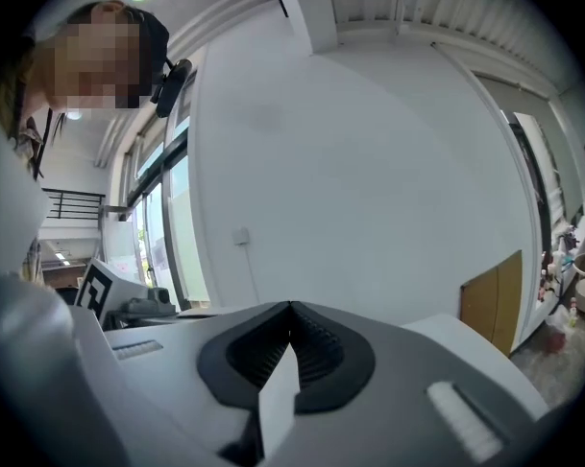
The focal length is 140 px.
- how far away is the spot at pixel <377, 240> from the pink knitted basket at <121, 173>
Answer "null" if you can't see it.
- null
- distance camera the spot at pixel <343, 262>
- Roughly 0.636 m.
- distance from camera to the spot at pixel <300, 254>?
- It's roughly 0.703 m from the lens.
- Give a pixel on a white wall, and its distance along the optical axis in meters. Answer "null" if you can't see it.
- <372, 182>, 0.588 m
